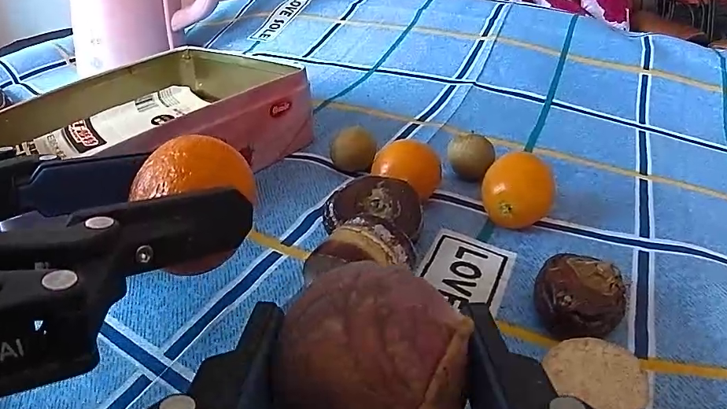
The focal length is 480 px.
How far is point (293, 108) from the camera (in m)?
0.287
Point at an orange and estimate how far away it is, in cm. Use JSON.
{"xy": [517, 192], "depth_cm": 21.2}
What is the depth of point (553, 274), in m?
0.166
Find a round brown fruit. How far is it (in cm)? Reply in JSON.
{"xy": [368, 370], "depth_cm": 8.8}
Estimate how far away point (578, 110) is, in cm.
34.2
